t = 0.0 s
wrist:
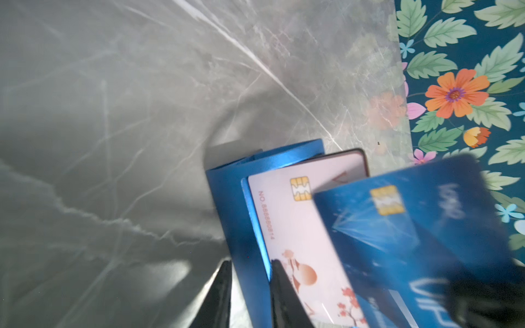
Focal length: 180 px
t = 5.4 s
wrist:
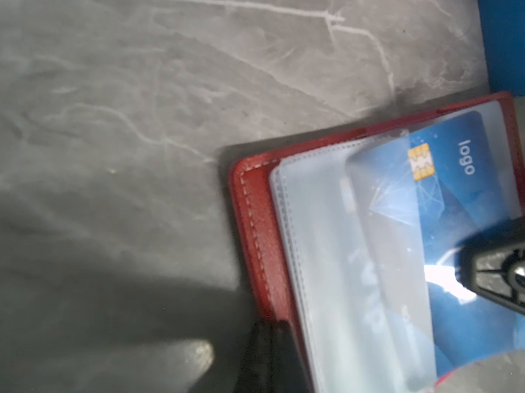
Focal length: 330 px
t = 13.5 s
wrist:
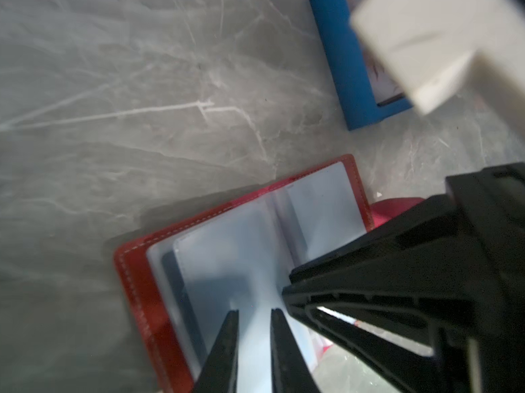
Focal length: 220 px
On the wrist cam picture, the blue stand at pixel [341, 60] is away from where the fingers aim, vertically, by 9.6cm up.
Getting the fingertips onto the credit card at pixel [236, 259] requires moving 1.0cm to the left, 0.6cm up and 3.0cm forward.
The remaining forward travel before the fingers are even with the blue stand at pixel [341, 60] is 12.8cm.
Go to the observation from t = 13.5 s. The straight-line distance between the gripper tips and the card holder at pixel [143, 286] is 5.2cm.
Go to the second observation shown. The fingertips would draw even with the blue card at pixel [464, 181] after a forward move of 4.4cm.
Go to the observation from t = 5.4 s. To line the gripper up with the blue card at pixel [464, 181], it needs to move 7.3cm to the right.
